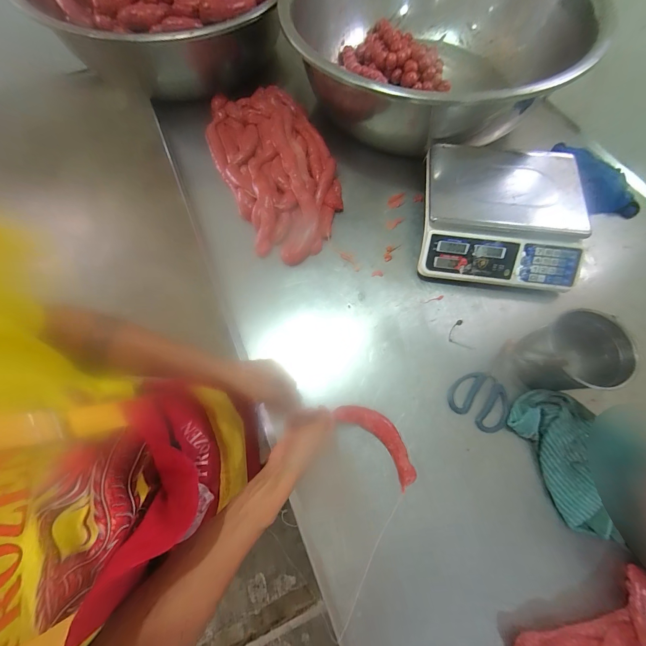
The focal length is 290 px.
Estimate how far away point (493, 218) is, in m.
0.598
